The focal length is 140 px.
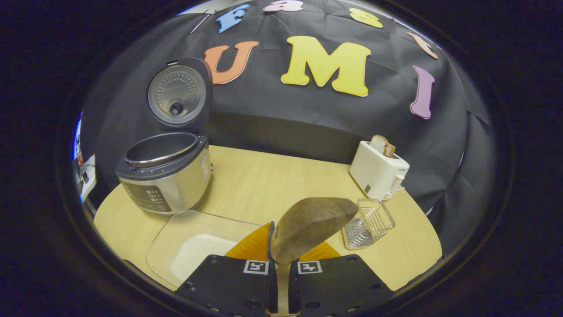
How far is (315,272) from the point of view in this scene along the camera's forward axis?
0.060 metres

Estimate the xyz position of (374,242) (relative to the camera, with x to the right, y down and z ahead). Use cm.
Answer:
(23.0, 19.4, 24.9)

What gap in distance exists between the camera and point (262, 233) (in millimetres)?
116

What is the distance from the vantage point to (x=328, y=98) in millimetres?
475

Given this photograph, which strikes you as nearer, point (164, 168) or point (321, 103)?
point (164, 168)

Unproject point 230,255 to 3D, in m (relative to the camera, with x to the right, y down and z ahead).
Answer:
(-0.034, 0.068, 0.082)

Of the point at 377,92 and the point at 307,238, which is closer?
the point at 307,238

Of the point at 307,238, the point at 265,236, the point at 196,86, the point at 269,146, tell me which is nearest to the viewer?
the point at 307,238

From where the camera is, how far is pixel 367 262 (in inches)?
7.91

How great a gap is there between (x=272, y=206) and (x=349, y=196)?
24.9 centimetres

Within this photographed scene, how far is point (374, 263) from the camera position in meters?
0.195

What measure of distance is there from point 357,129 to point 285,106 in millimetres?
311

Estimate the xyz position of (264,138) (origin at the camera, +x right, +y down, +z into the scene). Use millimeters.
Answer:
(-66, -165, 628)

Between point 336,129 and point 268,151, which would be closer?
point 336,129

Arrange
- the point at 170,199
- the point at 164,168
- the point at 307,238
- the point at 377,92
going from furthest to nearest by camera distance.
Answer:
the point at 377,92, the point at 170,199, the point at 164,168, the point at 307,238

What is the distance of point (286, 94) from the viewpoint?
50.6 cm

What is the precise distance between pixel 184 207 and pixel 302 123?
521mm

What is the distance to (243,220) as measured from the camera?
296 mm

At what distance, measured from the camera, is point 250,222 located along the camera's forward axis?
0.294 metres

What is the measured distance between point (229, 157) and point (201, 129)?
21.8 cm

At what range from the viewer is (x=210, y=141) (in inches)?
27.18

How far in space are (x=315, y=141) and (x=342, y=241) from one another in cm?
45.6

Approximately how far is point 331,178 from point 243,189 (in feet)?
1.022
